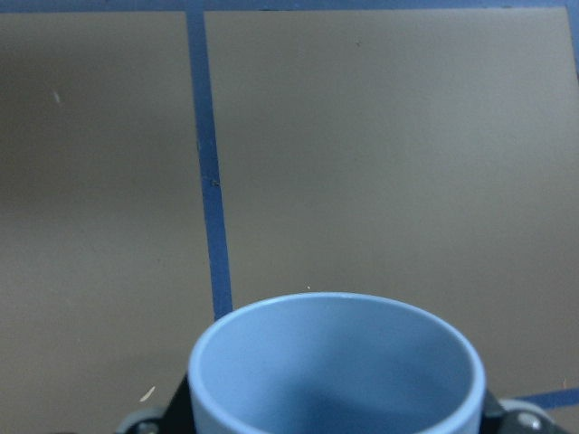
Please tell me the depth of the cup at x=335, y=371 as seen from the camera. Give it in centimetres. 14.4
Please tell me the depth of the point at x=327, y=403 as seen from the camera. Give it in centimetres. 14.4
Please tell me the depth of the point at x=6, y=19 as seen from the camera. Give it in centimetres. 21.7
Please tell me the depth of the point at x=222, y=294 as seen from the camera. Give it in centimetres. 22.5
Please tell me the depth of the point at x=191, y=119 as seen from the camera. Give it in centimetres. 22.9
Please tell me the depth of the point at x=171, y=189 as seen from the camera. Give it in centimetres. 22.4
